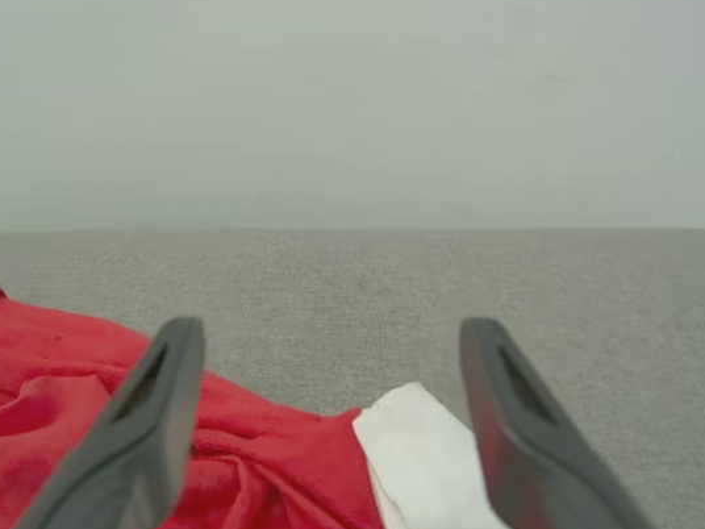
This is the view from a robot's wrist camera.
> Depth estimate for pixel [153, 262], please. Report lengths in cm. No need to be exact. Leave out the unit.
44
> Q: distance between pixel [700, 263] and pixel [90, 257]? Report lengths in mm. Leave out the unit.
421
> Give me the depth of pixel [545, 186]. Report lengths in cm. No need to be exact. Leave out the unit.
64
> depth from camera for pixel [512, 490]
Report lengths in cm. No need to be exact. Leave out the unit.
8
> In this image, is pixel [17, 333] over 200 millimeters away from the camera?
yes
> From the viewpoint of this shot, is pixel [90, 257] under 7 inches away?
no
